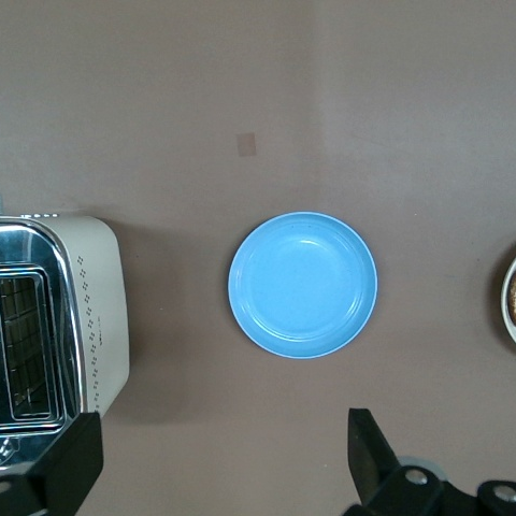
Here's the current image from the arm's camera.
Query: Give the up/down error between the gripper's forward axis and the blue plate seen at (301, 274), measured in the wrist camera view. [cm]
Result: Up 1.1 centimetres
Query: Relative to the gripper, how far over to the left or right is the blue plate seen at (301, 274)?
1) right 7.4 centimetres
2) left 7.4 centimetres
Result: 1
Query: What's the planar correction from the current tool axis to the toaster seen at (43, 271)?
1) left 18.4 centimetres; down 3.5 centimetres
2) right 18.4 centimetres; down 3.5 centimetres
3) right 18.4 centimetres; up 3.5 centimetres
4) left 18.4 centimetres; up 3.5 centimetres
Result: 4
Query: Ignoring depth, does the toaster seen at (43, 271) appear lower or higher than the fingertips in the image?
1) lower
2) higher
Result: 2
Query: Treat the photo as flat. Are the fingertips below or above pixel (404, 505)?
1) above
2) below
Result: 1
